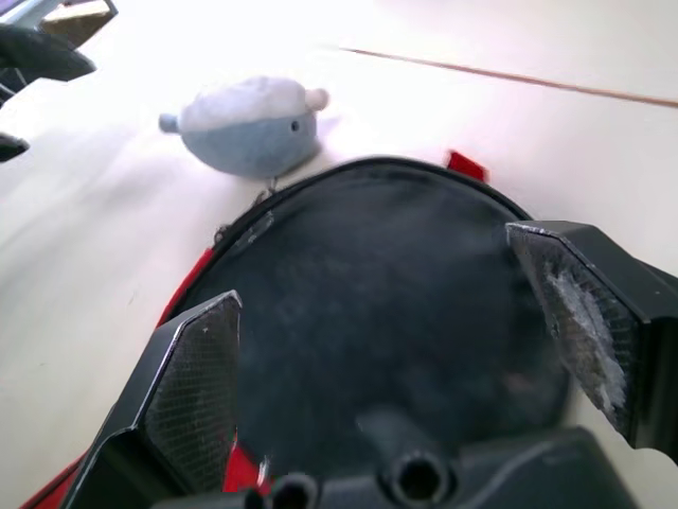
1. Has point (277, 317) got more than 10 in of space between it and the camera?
Nope.
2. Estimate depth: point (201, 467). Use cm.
It's about 7.0 cm away.
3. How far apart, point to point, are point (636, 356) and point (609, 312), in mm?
The distance is about 7 mm.
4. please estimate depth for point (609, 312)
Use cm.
6.4 cm.
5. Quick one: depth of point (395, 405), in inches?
Roughly 5.9 in.
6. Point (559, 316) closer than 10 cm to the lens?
Yep.
